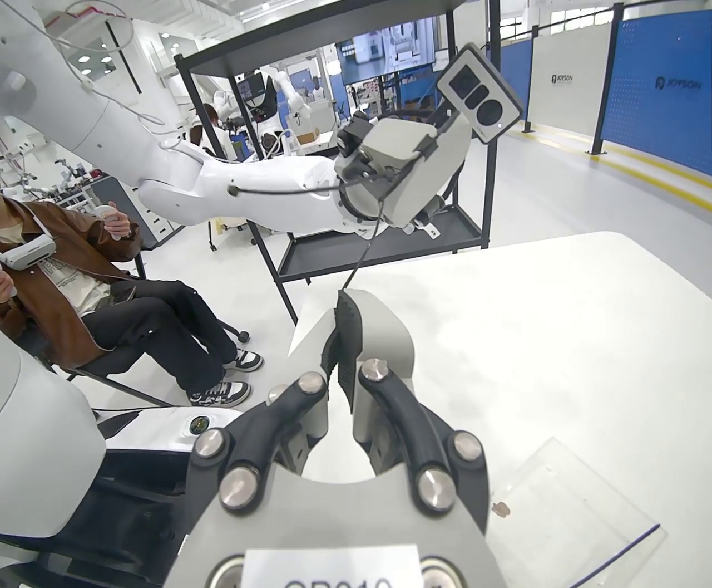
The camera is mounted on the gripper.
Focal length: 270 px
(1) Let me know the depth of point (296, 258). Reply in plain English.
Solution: Point (296, 258) sits about 96.3 centimetres away.
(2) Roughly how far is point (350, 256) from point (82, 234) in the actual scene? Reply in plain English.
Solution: Around 83.6 centimetres.
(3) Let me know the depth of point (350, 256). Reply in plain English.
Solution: Close to 92.4 centimetres.
